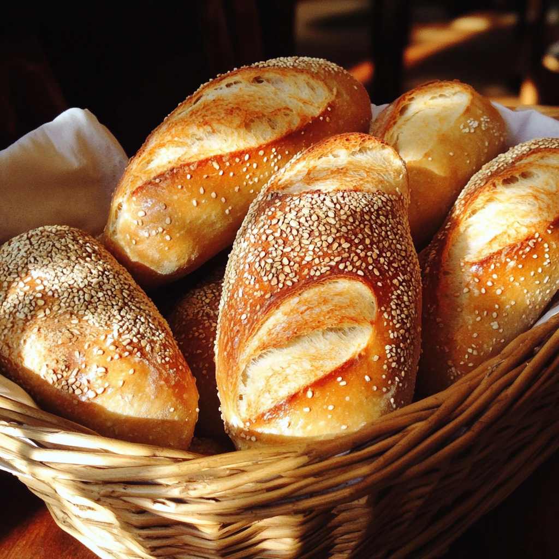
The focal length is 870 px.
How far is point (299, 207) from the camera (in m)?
0.42
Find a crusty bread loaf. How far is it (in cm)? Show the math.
Pixel: (321, 299)
Edge pixels: (287, 440), (358, 134)
Size in the image = sqrt((358 - 287)^2 + (440 - 134)^2) = 314 px
Actual size ≈ 14.5 cm
Distance = focal length * actual size / size in the image = 870 * 14.5 / 314 = 40.2 cm
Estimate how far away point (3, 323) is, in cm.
41.0
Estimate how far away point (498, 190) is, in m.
0.45
